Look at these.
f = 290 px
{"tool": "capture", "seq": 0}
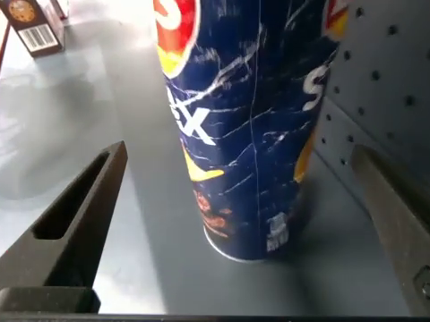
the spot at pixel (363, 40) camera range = 15.8 centimetres.
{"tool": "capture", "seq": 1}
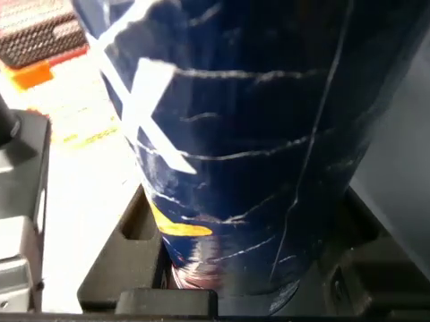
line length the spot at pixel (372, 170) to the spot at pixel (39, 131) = 45.3 centimetres.
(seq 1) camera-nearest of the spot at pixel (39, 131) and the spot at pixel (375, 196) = The spot at pixel (375, 196).
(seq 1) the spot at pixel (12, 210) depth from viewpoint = 36.1 centimetres.
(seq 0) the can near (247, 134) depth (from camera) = 10.7 centimetres.
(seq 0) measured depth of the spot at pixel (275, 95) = 9.8 centimetres.
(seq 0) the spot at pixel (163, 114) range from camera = 29.6 centimetres.
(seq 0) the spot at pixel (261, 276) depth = 18.6 centimetres.
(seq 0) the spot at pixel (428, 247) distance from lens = 7.6 centimetres.
